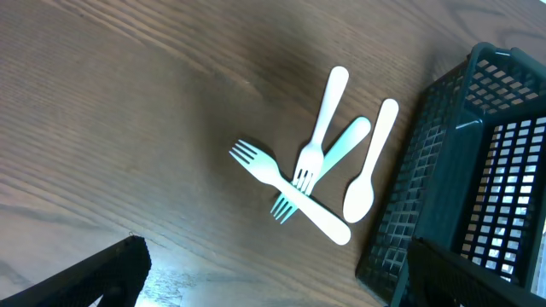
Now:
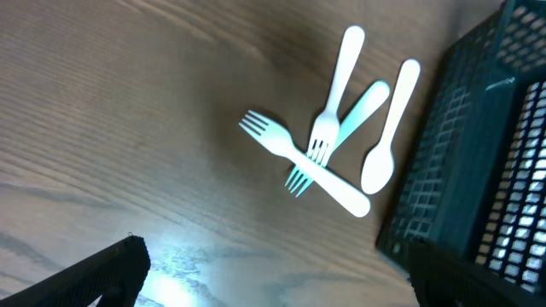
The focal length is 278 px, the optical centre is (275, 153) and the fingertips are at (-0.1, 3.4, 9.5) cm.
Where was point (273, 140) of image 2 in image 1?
[261, 169]
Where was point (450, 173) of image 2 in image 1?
[423, 206]
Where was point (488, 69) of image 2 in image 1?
[457, 111]
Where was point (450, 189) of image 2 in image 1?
[424, 220]
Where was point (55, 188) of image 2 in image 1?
[43, 207]
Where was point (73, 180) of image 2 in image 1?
[63, 200]
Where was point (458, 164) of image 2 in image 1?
[431, 197]
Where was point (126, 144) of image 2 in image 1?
[118, 167]
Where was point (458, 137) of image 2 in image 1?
[431, 173]
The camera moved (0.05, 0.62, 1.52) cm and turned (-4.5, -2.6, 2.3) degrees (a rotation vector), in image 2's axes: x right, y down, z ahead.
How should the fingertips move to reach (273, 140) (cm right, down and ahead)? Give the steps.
Same point in image 1: (261, 169)
Lens distortion: small
Without the rotation = (261, 169) rotated by (4.5, 2.6, -2.3) degrees = (274, 147)
Parallax in y = 147 - 140 = 7 px, too small to triangulate
Depth ~ 27.3 cm
Right of the camera = (x - centre x) * depth / focal length = (273 - 275) * 27.3 / 278 = -0.2 cm
Down from the camera = (y - centre y) * depth / focal length = (140 - 153) * 27.3 / 278 = -1.3 cm
Offset = (right, down, depth) - fingertips = (-0.2, -1.3, 27.3) - (-0.1, 3.4, 9.5) = (-0.1, -4.7, 17.8) cm
Between the fingers? no
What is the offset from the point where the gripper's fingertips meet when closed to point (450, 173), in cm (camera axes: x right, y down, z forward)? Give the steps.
Same point in image 1: (423, 206)
Lens distortion: small, but the point shifts too little to triangulate reliably
Depth ~ 23.6 cm
Right of the camera = (x - centre x) * depth / focal length = (450 - 275) * 23.6 / 278 = 14.9 cm
Down from the camera = (y - centre y) * depth / focal length = (173 - 153) * 23.6 / 278 = 1.7 cm
Offset = (right, down, depth) - fingertips = (14.9, 1.7, 23.6) - (-0.1, 3.4, 9.5) = (15.0, -1.7, 14.1) cm
Between the fingers? no
